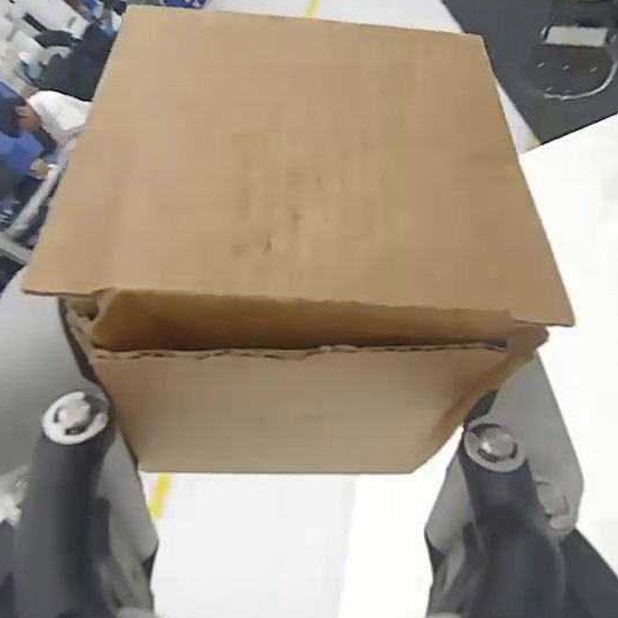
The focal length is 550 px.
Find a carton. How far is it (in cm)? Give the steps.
Pixel: (281, 242)
Edge pixels: (41, 237), (551, 250)
Apparent size = √((551 − 41)² + (250 − 237)²) = 510 px
Real size ≈ 8.0 cm
Depth = focal length × real size / apparent size = 550 × 8.0 / 510 = 8.6 cm
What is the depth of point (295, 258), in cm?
8.2
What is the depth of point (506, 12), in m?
1.110
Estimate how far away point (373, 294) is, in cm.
8.0
